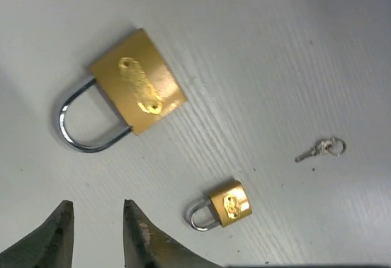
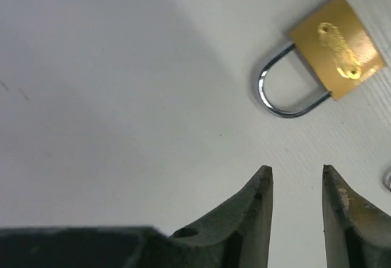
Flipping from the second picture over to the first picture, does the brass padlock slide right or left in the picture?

Left

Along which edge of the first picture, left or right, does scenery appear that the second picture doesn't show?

Right

